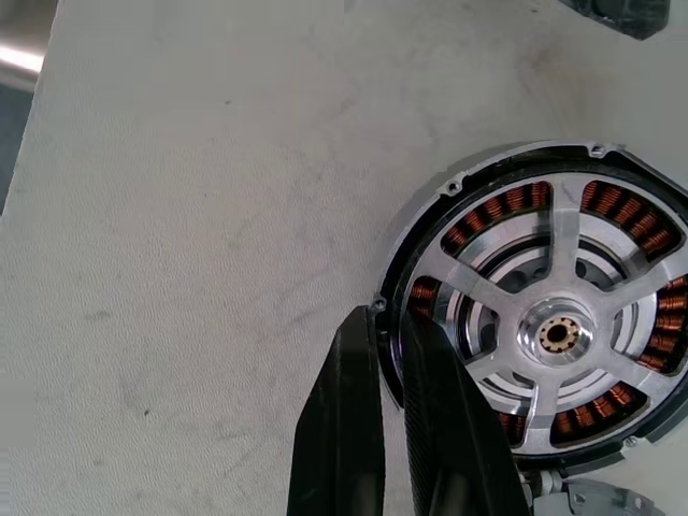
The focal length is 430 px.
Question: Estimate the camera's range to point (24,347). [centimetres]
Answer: The depth is 13.5 cm.

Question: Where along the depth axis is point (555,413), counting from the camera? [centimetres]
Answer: About 10.1 cm from the camera.

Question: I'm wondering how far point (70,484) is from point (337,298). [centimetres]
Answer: 10.6 cm

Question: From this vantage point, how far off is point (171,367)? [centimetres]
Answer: 13.9 cm.

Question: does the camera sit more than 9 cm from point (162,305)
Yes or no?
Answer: yes

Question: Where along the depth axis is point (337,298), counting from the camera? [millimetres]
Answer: 143 mm, roughly.

